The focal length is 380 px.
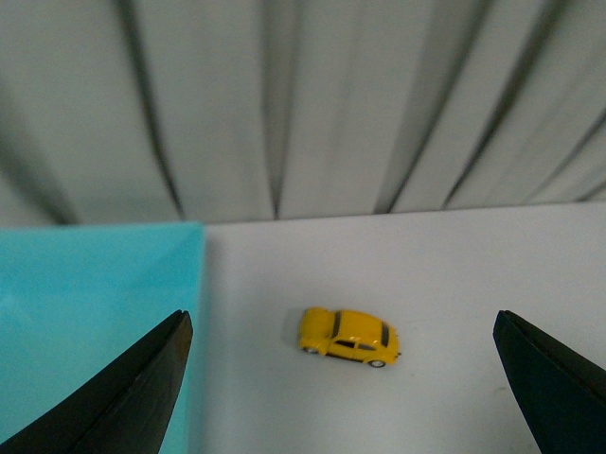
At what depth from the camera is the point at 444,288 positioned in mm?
467

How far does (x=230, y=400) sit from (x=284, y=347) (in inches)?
2.92

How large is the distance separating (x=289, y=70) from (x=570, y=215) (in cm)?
49.2

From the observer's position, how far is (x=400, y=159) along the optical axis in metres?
0.469

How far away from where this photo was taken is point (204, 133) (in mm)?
378

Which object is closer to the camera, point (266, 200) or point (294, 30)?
point (294, 30)

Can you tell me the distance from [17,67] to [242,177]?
221 millimetres

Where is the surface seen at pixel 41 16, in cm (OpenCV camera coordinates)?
(-19.5, -16.1, 28.0)

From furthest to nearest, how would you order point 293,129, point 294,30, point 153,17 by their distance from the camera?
point 293,129 → point 294,30 → point 153,17

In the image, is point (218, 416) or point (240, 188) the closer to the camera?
point (218, 416)

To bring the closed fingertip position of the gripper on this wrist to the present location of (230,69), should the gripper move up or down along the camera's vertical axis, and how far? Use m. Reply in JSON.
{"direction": "up", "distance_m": 0.163}

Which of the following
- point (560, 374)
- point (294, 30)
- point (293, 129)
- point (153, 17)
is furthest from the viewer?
point (293, 129)

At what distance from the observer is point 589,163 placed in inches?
19.91

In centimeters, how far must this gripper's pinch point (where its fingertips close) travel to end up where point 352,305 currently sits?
34.5

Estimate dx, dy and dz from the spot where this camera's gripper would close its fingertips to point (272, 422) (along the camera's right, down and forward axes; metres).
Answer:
(-0.037, 0.156, 0.249)

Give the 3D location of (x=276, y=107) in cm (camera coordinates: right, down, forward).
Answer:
(-2.7, -12.7, 38.2)

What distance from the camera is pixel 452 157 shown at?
1.511 feet

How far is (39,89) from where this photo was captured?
32.4cm

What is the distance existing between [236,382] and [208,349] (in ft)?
0.150

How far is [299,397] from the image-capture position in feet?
1.202

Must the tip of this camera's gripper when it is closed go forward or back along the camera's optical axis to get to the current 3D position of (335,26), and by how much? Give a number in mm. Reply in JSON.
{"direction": "forward", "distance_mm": 209}

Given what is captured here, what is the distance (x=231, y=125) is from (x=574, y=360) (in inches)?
13.67

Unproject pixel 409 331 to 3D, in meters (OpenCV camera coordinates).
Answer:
(0.120, 0.111, 0.422)

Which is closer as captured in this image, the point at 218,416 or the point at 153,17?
the point at 153,17

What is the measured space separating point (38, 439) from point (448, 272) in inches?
18.90

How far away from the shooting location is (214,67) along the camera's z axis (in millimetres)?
323

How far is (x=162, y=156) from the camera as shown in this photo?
15.92 inches
